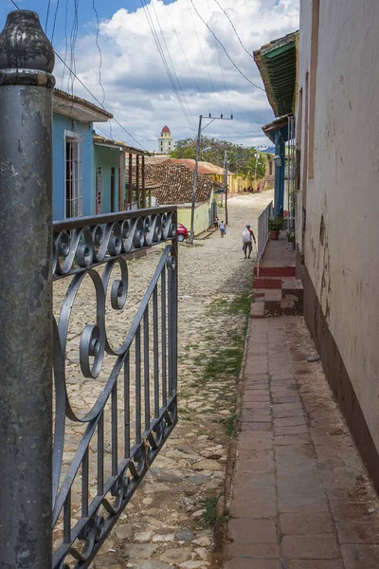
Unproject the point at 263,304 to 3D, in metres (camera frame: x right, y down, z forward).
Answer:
(1.01, 0.28, 10.03)

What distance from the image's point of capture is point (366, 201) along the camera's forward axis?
3.87 m

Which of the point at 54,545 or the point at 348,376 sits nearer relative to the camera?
the point at 54,545

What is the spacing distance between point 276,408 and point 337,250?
1191 millimetres

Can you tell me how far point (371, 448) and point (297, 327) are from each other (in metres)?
5.20

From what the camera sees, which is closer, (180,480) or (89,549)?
(89,549)

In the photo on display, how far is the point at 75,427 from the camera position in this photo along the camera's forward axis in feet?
17.0

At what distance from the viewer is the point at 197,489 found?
403 centimetres

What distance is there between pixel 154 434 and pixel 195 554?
561mm

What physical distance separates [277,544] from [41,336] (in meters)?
1.78

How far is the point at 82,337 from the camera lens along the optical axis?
2199 millimetres

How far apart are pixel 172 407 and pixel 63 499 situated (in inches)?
69.5

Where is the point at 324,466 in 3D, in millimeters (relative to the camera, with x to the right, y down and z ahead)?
(712, 957, 3916)

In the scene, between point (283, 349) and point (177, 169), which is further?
point (177, 169)

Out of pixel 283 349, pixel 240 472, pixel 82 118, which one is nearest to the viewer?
pixel 240 472

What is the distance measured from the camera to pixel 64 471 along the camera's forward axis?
4.38m

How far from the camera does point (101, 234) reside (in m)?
2.46

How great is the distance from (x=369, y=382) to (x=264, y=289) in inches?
296

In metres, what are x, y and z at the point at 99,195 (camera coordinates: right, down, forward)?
(-2.53, -2.50, 20.97)

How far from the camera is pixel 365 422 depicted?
3754 millimetres

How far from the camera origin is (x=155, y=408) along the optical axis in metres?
3.43

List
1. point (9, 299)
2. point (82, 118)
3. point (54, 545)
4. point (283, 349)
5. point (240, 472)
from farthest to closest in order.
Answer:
point (82, 118) → point (283, 349) → point (240, 472) → point (54, 545) → point (9, 299)

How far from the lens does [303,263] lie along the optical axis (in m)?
9.72
